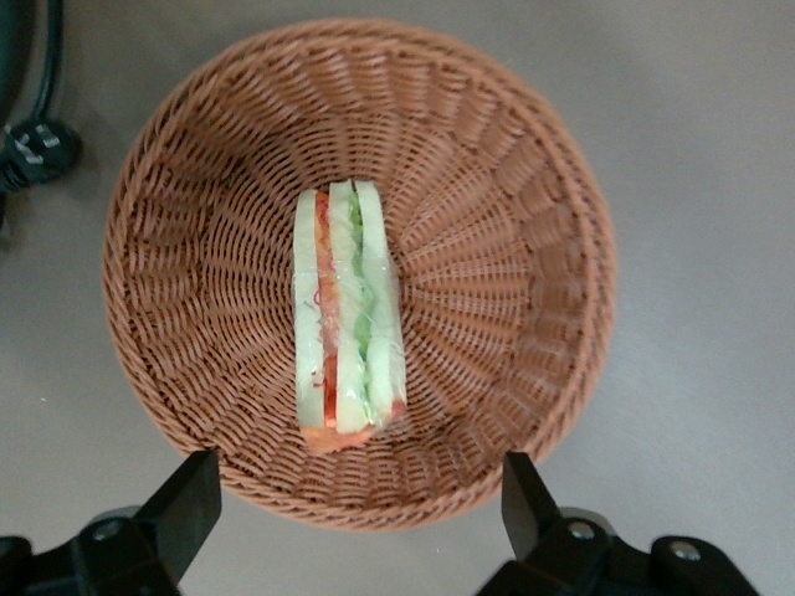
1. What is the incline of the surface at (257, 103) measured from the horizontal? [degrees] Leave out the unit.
66
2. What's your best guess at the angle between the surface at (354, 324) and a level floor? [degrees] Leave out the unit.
27
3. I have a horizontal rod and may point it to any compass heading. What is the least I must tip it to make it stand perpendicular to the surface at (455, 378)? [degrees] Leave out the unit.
86
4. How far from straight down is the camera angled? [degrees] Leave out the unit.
11
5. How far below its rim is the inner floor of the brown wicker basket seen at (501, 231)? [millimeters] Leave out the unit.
47
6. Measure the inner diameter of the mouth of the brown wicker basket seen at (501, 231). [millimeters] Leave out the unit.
273
